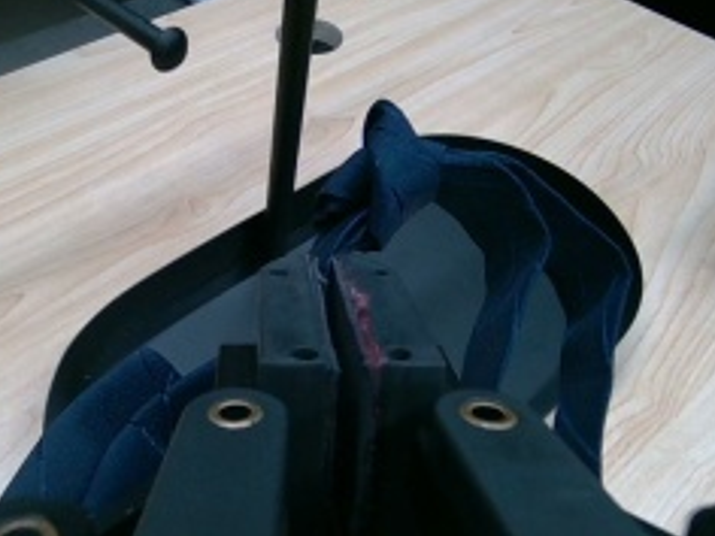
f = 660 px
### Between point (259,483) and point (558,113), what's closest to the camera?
point (259,483)

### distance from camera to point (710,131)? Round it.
~47 centimetres

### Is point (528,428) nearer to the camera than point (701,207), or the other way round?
point (528,428)

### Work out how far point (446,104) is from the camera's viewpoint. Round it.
~45 centimetres

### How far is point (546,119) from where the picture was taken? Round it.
~45 centimetres

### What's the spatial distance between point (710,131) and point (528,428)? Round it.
~46 centimetres

